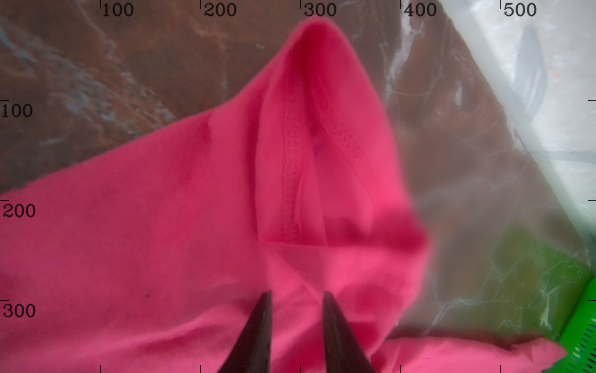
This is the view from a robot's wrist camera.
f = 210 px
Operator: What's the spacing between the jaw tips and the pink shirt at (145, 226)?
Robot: roughly 68 mm
